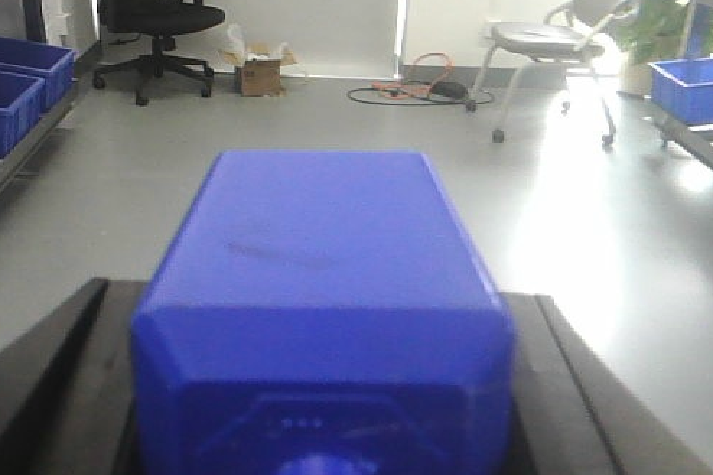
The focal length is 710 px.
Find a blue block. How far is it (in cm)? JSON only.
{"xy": [316, 228], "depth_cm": 9.5}
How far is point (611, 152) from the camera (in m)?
3.01
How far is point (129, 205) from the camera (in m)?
2.41
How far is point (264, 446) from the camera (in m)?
0.07
